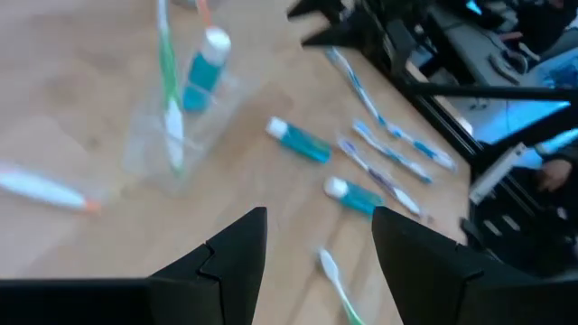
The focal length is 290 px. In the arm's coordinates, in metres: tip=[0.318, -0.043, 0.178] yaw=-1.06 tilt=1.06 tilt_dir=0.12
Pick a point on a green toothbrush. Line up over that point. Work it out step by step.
Green toothbrush: at (170, 99)
Going straight down, the gripper lands at: (176, 294)
Offset right in the image ≈ -0.054 m
Offset up in the image ≈ 0.130 m
Image right, in the arm's axes = (cos(yaw), sin(yaw)) = (cos(-1.06), sin(-1.06)) = (0.489, -0.872)
Image up, in the arm's axes = (-sin(yaw), cos(yaw)) = (0.872, 0.489)
Move = offset right × image right + offset up × image up = -0.054 × (0.489, -0.872) + 0.130 × (0.872, 0.489) = (0.087, 0.111) m
Goal = tip + move = (0.318, -0.043) + (0.087, 0.111) = (0.405, 0.068) m
Length of the move = √(0.087² + 0.111²) = 0.141 m
Already lined up (within 0.02 m)? 0.141 ≥ 0.02, so no
